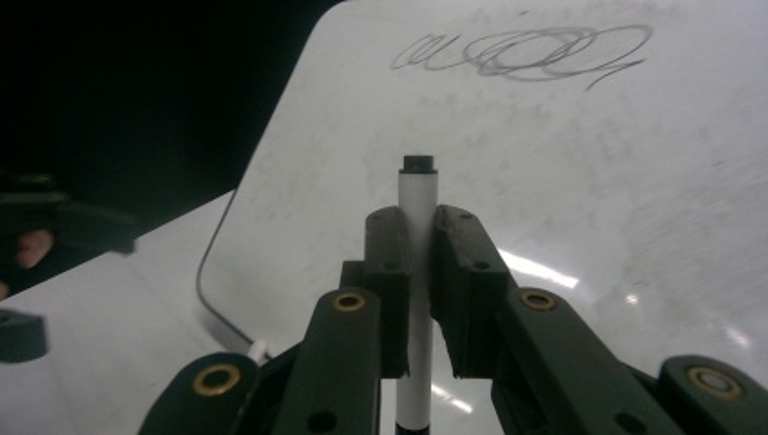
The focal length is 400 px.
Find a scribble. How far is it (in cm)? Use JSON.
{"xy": [433, 53], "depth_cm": 27.8}
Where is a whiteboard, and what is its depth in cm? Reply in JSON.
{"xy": [582, 106], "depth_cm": 20.8}
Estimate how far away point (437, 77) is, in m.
0.269
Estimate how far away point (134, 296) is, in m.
0.400
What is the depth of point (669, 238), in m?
0.169
